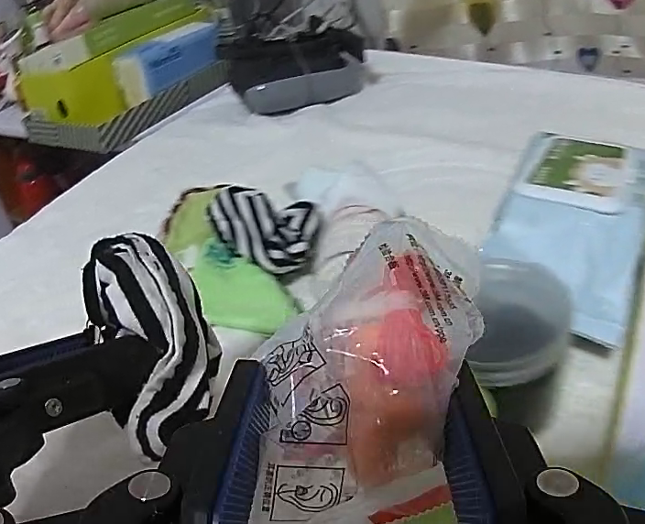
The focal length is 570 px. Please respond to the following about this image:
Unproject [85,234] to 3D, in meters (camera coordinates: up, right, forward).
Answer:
(0.022, -0.209, 0.467)

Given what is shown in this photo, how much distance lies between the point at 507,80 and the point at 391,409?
0.555 metres

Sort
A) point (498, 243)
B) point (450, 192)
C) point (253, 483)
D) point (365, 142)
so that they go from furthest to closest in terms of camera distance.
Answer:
point (365, 142), point (450, 192), point (498, 243), point (253, 483)

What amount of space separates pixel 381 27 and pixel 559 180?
546mm

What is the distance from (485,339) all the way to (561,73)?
0.466 metres

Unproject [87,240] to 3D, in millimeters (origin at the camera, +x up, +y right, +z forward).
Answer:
(17, -202, 457)

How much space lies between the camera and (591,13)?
649 mm

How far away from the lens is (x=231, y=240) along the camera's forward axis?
0.346 meters

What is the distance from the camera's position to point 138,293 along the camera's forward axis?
162 millimetres

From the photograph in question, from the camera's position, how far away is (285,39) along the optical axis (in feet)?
1.940

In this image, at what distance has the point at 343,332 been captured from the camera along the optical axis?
0.383ft

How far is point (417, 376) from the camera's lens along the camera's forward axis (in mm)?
107

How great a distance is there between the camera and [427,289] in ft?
0.387

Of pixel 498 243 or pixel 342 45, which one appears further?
pixel 342 45

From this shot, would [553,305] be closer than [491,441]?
No

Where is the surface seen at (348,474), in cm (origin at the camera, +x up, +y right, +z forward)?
(-4.3, 0.5, 10.7)

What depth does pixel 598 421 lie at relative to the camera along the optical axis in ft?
0.780

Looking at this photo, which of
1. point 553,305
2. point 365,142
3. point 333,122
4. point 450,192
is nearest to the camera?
point 553,305

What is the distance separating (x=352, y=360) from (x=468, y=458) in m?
0.033

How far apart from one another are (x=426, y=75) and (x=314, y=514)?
23.20 inches

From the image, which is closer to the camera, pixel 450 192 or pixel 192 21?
pixel 450 192

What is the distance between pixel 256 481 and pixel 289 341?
0.118 feet

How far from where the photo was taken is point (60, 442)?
284 mm
